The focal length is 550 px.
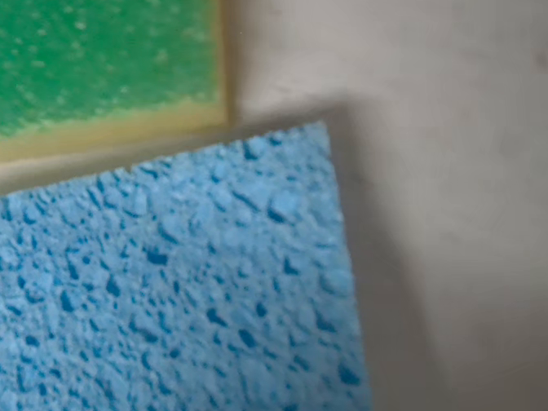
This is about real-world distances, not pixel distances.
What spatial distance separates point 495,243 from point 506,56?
0.028 m

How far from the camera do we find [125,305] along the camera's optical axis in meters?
0.090

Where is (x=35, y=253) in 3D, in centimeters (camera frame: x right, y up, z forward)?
(-4.3, -0.8, 9.2)

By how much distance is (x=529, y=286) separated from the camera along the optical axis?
3.95 inches

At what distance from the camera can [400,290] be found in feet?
0.333

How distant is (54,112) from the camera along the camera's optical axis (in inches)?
3.59

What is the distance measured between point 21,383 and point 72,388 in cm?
1.0

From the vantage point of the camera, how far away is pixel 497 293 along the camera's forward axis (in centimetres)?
10.1

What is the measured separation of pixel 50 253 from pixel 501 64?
3.16 inches

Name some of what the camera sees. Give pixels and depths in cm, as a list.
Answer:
- blue sponge (161, 338): 8.9 cm

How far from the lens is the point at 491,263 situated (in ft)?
0.331

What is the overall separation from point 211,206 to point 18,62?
42mm

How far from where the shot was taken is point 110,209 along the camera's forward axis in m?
0.091

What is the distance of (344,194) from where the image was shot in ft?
0.340

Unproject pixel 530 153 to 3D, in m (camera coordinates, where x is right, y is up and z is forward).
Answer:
(0.039, 0.007, 0.102)
